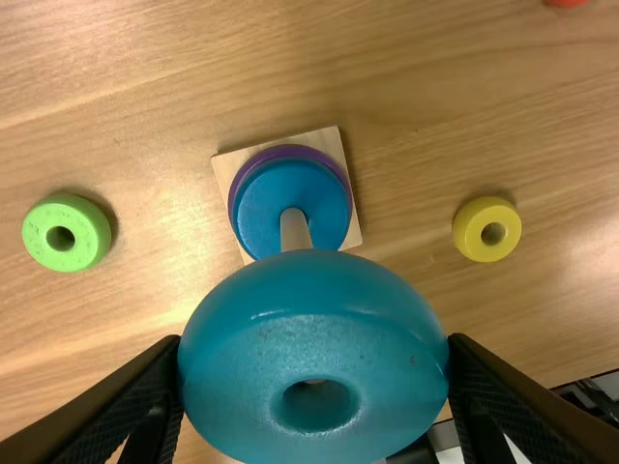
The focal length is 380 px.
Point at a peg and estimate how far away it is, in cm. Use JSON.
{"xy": [295, 231], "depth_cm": 17.2}
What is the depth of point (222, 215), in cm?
27.0
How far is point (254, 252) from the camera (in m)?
0.218
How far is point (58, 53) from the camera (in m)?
0.228
